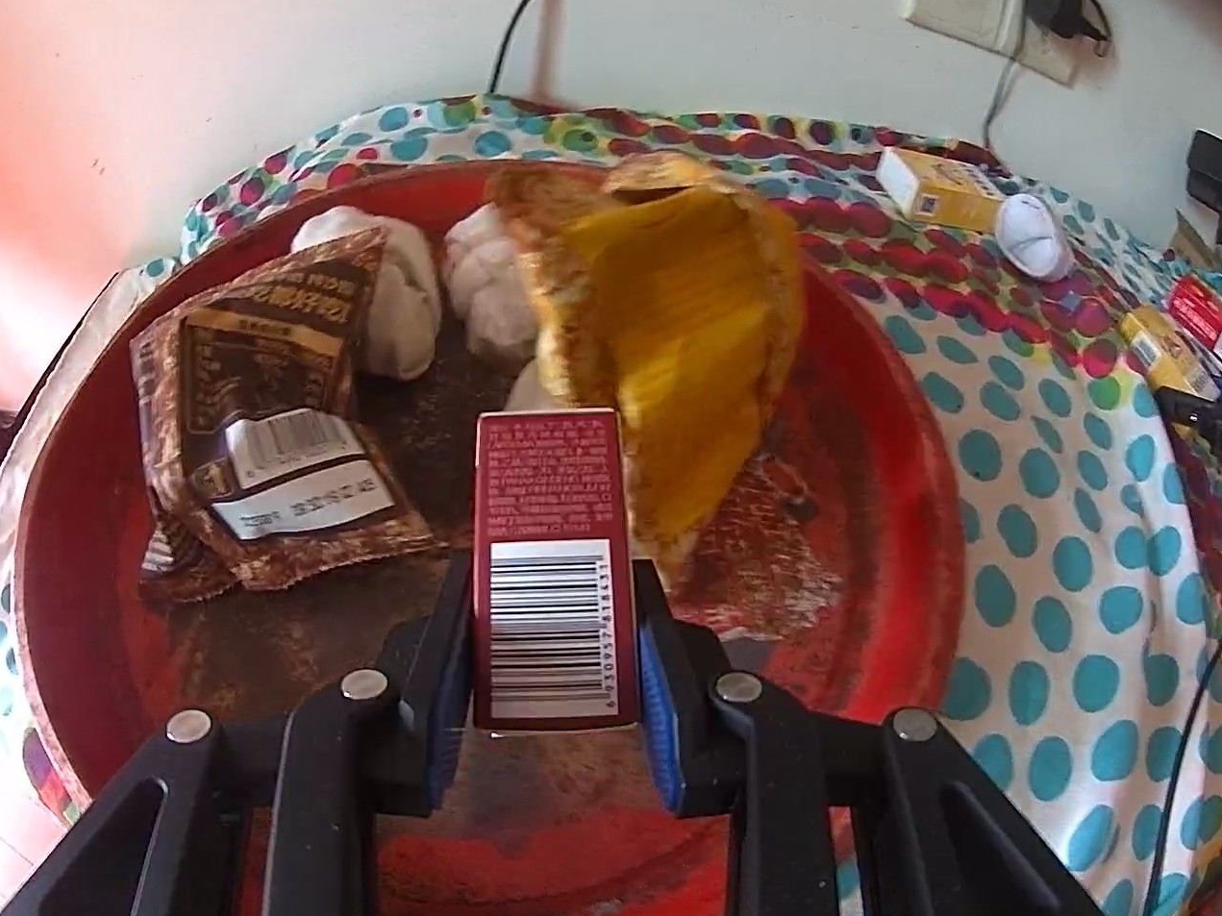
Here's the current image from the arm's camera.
Operator: Would tapping the brown snack packet at x=268, y=490 from the right move it closer to the middle of the image?
Robot: no
Operator: Looking at a see-through print of this image from the printed side, is the barcode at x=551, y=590 to the left or right of the brown snack packet at x=268, y=490?
Robot: right
